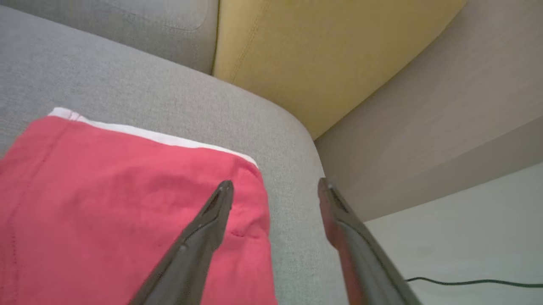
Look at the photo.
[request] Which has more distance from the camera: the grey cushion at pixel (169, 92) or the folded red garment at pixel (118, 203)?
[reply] grey cushion
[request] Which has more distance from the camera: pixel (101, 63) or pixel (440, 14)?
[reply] pixel (440, 14)
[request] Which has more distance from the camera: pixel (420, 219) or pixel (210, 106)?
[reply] pixel (420, 219)
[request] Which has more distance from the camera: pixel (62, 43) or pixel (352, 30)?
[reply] pixel (352, 30)
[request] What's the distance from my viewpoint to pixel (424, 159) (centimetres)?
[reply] 36.5
